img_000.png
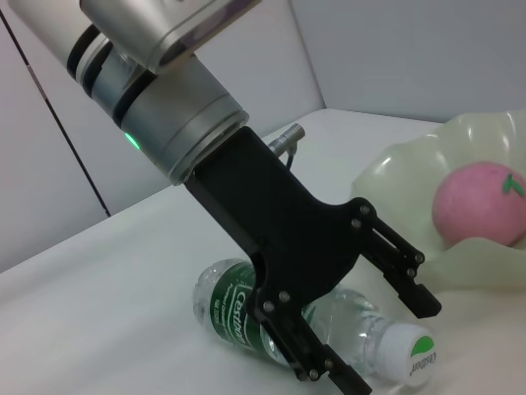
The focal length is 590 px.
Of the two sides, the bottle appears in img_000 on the right.
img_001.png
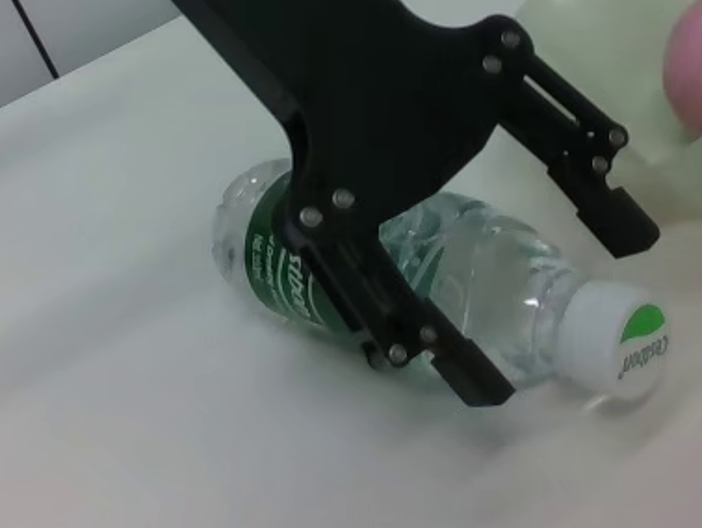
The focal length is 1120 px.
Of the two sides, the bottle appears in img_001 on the right.
